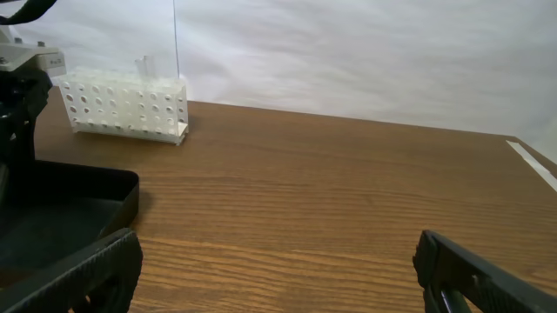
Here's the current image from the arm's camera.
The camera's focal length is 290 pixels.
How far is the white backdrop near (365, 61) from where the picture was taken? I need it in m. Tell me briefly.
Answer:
Somewhere near 0.575 meters.
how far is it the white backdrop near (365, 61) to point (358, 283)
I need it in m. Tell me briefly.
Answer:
Somewhere around 0.444 meters.
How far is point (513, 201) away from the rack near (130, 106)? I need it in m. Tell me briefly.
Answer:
Estimated: 0.610 meters.
